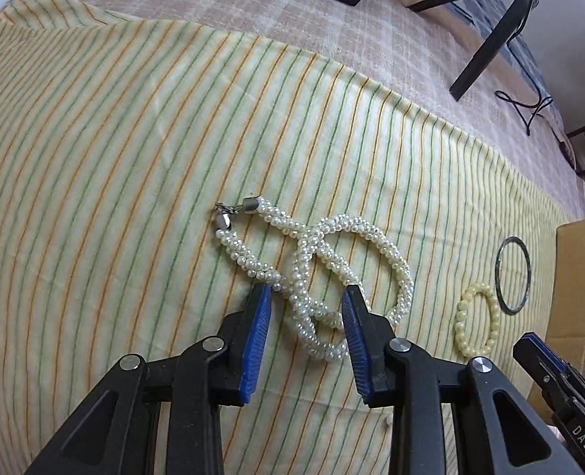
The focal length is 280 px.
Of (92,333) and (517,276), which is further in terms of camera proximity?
(517,276)

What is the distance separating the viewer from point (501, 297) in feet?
0.60

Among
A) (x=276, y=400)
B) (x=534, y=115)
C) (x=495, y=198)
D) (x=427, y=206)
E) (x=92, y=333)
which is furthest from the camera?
(x=534, y=115)

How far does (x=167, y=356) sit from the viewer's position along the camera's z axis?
0.352 feet

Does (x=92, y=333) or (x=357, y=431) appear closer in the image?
(x=92, y=333)

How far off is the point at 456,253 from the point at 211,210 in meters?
0.16

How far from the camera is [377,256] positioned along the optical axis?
0.488 feet

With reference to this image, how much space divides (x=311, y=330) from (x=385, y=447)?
10.4cm

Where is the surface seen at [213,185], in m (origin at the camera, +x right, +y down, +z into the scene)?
(-0.037, -0.024, 0.125)

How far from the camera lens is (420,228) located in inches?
6.33

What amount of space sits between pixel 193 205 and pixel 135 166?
0.04 m

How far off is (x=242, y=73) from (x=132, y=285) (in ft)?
0.41

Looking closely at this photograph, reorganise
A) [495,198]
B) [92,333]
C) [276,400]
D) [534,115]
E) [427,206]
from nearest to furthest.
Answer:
[92,333], [276,400], [427,206], [495,198], [534,115]

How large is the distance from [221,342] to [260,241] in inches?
2.33

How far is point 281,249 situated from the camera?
133mm

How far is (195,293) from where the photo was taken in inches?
4.56

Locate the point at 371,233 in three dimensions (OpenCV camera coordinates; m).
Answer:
(0.042, -0.002, 0.146)

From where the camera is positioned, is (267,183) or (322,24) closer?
(267,183)

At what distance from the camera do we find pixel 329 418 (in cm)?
12.6

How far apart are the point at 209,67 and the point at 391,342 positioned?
0.522 feet

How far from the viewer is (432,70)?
0.20m

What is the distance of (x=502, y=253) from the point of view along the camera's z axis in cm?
19.0

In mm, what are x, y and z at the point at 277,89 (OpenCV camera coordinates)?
(-9, -84, 144)
